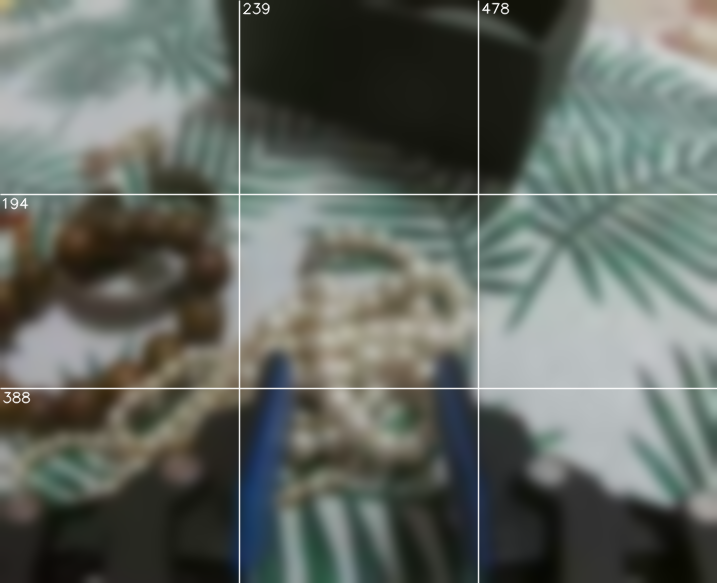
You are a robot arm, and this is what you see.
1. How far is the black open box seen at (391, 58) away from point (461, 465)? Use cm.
~12.9 cm
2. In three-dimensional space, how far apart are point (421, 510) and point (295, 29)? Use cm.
~15.7 cm
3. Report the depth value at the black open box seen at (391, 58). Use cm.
~16.1 cm
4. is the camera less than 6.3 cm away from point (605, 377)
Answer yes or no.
No
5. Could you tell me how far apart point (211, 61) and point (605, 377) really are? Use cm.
~21.9 cm
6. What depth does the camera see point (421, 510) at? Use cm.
~12.1 cm
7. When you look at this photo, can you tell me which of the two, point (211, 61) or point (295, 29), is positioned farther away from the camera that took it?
Point (211, 61)
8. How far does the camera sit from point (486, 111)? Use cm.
~15.8 cm
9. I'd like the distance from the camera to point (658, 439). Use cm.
~12.6 cm
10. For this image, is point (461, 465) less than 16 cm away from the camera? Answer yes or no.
Yes
